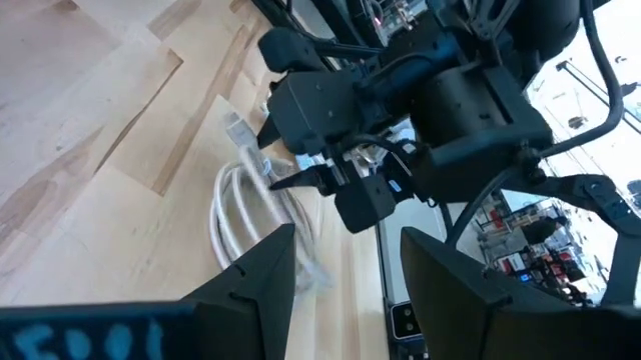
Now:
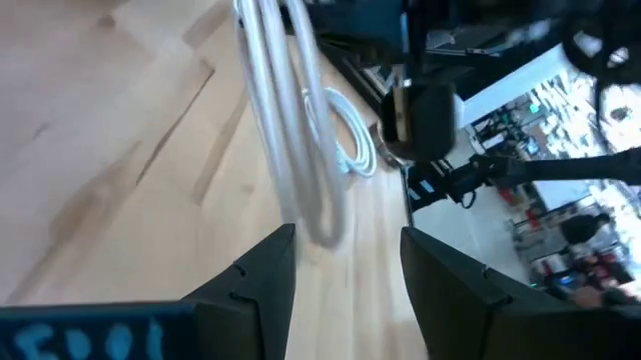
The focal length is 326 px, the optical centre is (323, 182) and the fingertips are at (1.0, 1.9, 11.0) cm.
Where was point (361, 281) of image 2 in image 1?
[325, 276]
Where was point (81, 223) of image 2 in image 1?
[33, 210]
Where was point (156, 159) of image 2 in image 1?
[118, 146]
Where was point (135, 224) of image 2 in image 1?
[93, 212]
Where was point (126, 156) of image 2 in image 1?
[87, 142]
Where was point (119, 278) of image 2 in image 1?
[74, 268]
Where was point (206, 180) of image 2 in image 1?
[172, 169]
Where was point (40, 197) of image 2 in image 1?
out of view
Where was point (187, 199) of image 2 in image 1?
[149, 189]
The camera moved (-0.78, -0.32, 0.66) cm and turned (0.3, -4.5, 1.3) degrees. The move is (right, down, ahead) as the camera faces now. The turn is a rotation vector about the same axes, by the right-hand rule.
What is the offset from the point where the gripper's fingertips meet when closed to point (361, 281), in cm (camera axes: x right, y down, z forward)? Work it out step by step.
Match in image 1: (325, 276)
Lens distortion: small
Corrected for the turn = (325, 276) rotated by (-0.3, 4.5, -1.3) degrees = (353, 278)
Parallax in x = 353 - 361 = -8 px, too small to triangulate
Estimated depth ≈ 34.3 cm
Right of the camera = (x - centre x) × depth / focal length = (361 - 323) × 34.3 / 326 = 4.0 cm
Down from the camera = (y - centre y) × depth / focal length = (281 - 182) × 34.3 / 326 = 10.4 cm
From the fingertips = (right, down, depth) - fingertips = (4.0, 10.4, 34.3) - (1.0, 1.9, 11.0) = (3.0, 8.5, 23.3) cm
Is that point where the fingertips would close? no
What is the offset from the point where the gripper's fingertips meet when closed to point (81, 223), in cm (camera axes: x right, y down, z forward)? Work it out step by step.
Match in image 1: (33, 210)
Lens distortion: small
Corrected for the turn = (33, 210) rotated by (-0.3, 4.5, -1.3) degrees = (76, 216)
Parallax in y = 216 - 223 = -7 px, too small to triangulate
Estimated depth ≈ 17.4 cm
Right of the camera ≈ -13.1 cm
Down from the camera ≈ 2.2 cm
From the fingertips = (right, down, depth) - fingertips = (-13.1, 2.2, 17.4) - (1.0, 1.9, 11.0) = (-14.1, 0.3, 6.4) cm
Is that point where the fingertips would close? no
